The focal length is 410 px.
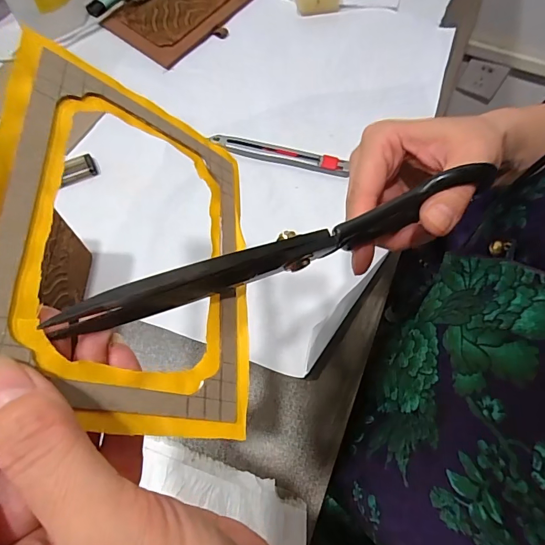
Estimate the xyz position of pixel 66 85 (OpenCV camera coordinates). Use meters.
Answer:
(-0.082, -0.073, 0.169)

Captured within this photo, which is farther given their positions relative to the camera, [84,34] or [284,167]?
[84,34]

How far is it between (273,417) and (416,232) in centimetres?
18.0

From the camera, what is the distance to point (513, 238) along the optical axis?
9.61 inches

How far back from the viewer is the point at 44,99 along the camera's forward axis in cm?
16.0

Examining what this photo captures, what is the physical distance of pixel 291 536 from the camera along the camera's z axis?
0.958 feet

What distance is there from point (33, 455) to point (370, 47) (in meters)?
0.530

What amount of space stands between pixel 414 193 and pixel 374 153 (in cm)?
4.7

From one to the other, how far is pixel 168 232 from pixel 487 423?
0.295m

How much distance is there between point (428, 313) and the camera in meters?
0.285

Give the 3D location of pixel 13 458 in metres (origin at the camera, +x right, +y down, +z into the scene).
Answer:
(-0.063, 0.045, 0.095)

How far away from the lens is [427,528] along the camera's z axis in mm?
210

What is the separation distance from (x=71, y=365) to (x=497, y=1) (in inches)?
42.45

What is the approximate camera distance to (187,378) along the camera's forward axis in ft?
0.524

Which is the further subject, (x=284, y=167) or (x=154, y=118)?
(x=284, y=167)

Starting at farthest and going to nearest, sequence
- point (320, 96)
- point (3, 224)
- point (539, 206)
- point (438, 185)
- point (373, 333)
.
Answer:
point (320, 96), point (373, 333), point (539, 206), point (438, 185), point (3, 224)

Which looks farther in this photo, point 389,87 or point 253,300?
point 389,87

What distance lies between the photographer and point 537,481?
0.169m

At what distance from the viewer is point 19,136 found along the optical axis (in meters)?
0.147

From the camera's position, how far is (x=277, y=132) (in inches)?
17.22

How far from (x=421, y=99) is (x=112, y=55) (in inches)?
13.34

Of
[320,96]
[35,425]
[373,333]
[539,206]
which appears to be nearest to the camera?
[35,425]

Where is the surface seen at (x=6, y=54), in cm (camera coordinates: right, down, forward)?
(-29.5, -23.8, 47.4)
